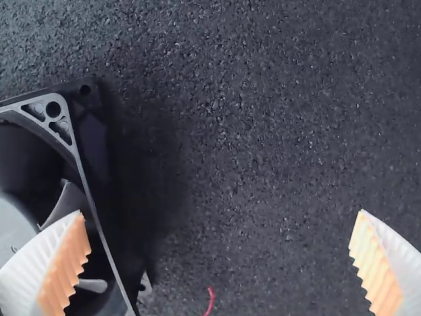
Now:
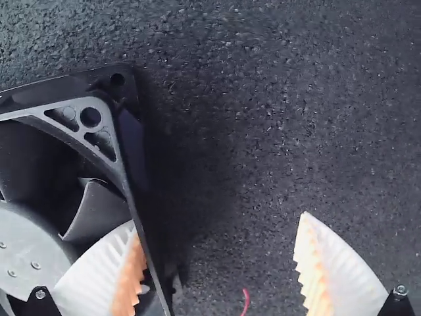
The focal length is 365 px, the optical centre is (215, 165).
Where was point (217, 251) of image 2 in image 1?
[178, 247]
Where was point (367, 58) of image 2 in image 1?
[296, 52]
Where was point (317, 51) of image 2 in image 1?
[247, 51]
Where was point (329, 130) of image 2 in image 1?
[268, 123]
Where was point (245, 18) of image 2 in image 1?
[182, 30]
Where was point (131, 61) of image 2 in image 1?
[92, 74]
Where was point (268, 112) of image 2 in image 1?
[208, 109]
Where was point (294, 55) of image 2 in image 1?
[226, 57]
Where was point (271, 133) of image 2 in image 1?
[213, 129]
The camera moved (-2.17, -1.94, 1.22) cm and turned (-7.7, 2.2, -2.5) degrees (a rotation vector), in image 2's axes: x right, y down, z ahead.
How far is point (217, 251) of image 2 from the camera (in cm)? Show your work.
Same point in image 1: (178, 247)
Lens distortion: small
With the camera's turn undone = (178, 247) rotated by (7.7, -2.2, 2.5) degrees = (162, 195)
Parallax in y = 195 - 251 = -56 px
Pixels from centre = 195 - 165 = 30 px
Depth = (focal length · move down - pixels from centre · move ahead) / parallax = (365 · (-1.94) - 30 · 1.22) / (-56) = (-708.1 - 36.6) / (-56) = -744.7 / (-56) = 13.3 cm
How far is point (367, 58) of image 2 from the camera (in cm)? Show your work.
Same point in image 1: (296, 52)
Lens distortion: too large to triangulate
Depth ≈ 9.9 cm
